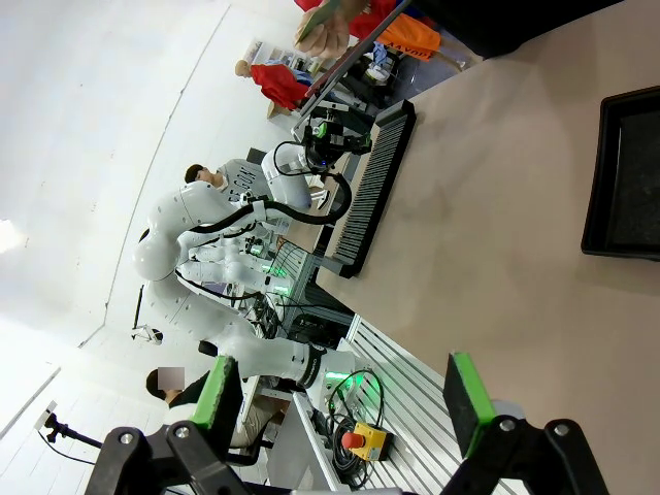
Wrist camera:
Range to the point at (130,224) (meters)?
4.48 meters
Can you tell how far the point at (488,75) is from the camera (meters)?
0.63 meters
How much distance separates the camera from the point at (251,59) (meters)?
4.59 meters
